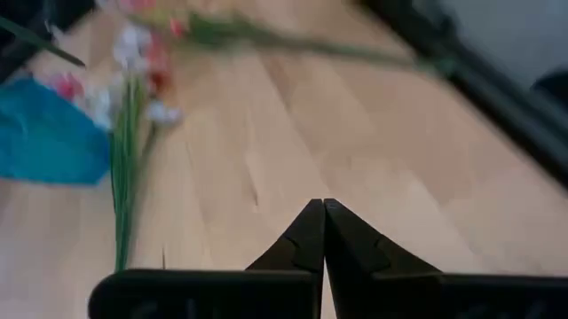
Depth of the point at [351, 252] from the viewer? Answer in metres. Approx. 0.067 m
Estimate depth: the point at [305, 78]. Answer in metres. Approx. 0.234 m
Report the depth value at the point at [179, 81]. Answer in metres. Approx. 0.308 m
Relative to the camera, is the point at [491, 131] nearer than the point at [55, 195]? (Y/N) Y
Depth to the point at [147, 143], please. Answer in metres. Approx. 0.287 m
